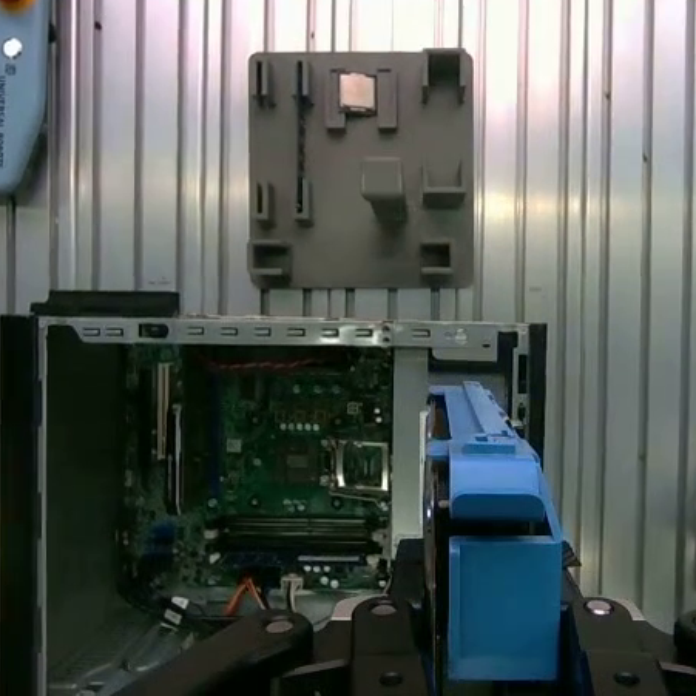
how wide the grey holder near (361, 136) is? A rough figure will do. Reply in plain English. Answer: roughly 21 centimeters
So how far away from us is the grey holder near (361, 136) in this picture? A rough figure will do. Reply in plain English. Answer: About 56 centimeters from the camera.
